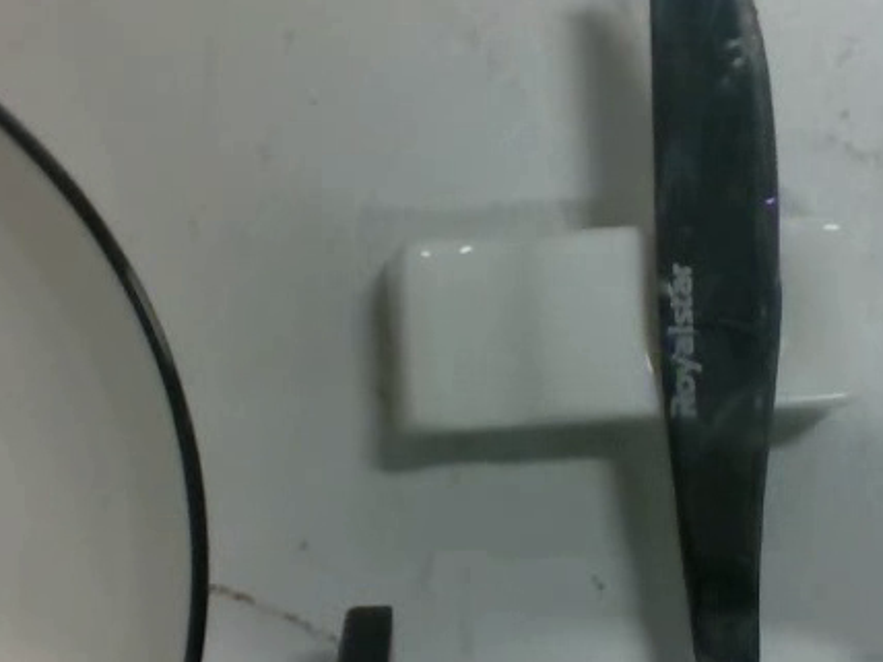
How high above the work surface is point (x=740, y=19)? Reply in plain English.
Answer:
Relative to the work surface, the height of point (x=740, y=19) is 2.5 centimeters.
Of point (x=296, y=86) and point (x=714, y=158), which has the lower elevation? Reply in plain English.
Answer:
Of point (x=296, y=86) and point (x=714, y=158), point (x=296, y=86) is lower.
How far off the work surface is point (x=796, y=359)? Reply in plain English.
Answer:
Relative to the work surface, the height of point (x=796, y=359) is 1.6 centimeters.
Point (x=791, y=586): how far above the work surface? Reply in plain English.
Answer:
Point (x=791, y=586) is 0.0 centimeters above the work surface.
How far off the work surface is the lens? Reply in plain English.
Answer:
The lens's height over the work surface is 20.4 centimeters.
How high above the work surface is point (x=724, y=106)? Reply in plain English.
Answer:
Measured up from the work surface, point (x=724, y=106) is at 2.3 centimeters.
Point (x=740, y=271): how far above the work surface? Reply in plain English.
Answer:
Point (x=740, y=271) is 2.0 centimeters above the work surface.
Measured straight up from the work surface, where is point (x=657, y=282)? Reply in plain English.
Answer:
Measured up from the work surface, point (x=657, y=282) is at 1.5 centimeters.
